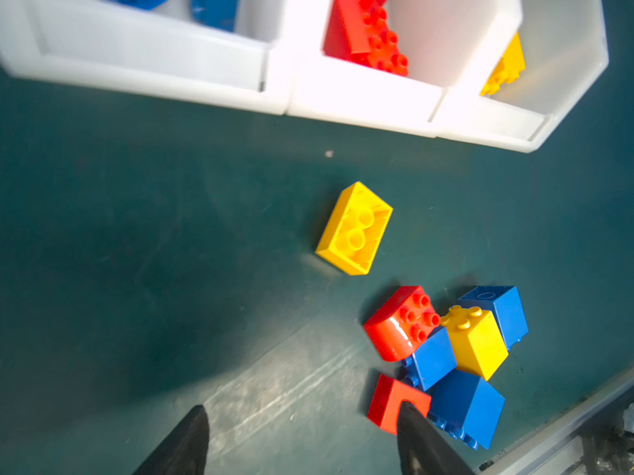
Which is nearer the right edge of the frame, the yellow lego located at (360,215) or the yellow brick located at (508,70)?

the yellow brick

A speaker who always confuses left and right asks for 'the left one' of the blue brick located at (498,299) and the yellow lego located at (360,215) in this picture. Which do they actually want, the yellow lego located at (360,215) or the blue brick located at (498,299)?

the blue brick

If a spotlight crossed the photo starting at the right edge, would it light the yellow brick located at (508,70) after or before lighting the centre?

before

If the blue brick located at (498,299) were pushed directly toward the centre of the photo, which way would it move in the image, left or right?

left

